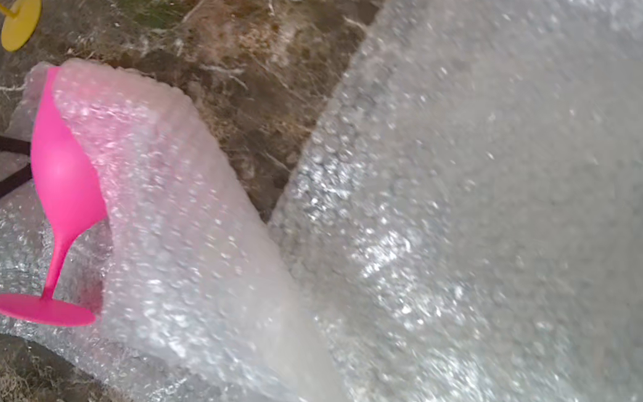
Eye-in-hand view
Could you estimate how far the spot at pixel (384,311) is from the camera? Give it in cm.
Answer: 23.2cm
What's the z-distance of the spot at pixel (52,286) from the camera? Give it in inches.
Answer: 11.8in
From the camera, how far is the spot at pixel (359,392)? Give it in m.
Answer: 0.227m
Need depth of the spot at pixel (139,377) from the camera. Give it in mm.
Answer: 300mm
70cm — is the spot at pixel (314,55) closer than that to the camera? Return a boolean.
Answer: true
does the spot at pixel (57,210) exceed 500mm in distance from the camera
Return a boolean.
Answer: false
